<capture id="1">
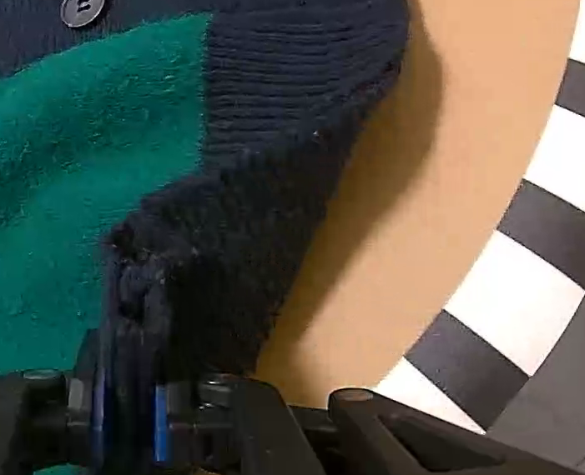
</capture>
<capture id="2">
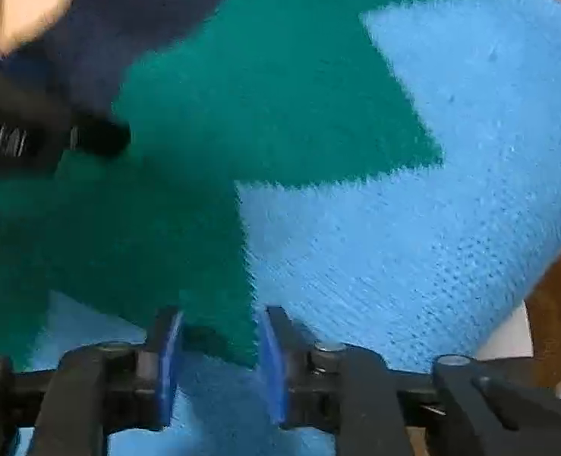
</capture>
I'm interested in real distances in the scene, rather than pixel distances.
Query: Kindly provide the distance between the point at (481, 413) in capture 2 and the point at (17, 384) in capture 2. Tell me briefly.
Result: Just about 2.8 inches.
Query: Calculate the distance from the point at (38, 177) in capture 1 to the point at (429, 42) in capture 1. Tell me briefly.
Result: roughly 5.8 inches
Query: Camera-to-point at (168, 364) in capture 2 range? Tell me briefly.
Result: 3.9 inches from the camera.
